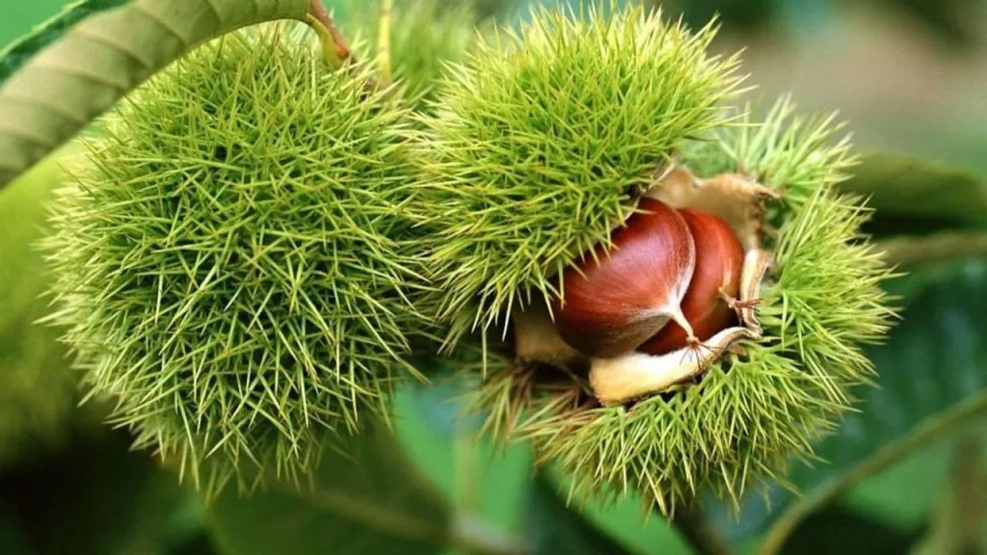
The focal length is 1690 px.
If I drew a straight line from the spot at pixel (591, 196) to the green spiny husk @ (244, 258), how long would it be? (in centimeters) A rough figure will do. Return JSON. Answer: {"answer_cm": 5}
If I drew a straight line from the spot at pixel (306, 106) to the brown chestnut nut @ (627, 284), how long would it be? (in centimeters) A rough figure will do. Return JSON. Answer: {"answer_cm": 5}
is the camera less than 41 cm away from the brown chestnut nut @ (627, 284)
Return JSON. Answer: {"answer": true}
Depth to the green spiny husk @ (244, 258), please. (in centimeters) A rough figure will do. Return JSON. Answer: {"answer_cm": 24}
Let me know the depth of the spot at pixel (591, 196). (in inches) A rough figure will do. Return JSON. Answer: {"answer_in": 10}
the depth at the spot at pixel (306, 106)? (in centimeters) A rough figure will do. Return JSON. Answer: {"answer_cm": 25}
